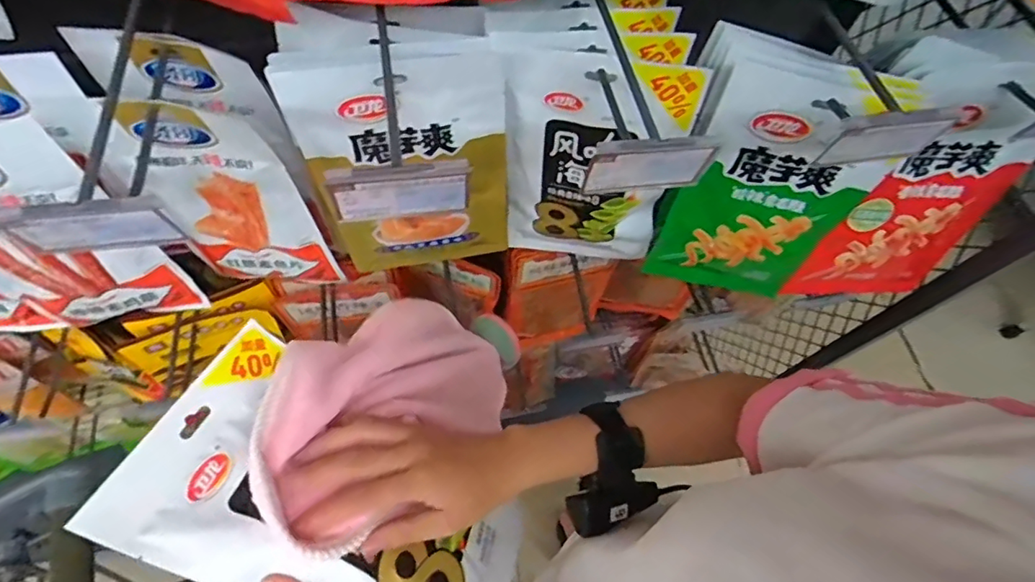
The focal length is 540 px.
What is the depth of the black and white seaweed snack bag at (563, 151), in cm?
52.1
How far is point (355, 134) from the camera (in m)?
0.483
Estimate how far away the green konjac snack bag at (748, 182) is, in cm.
50.4
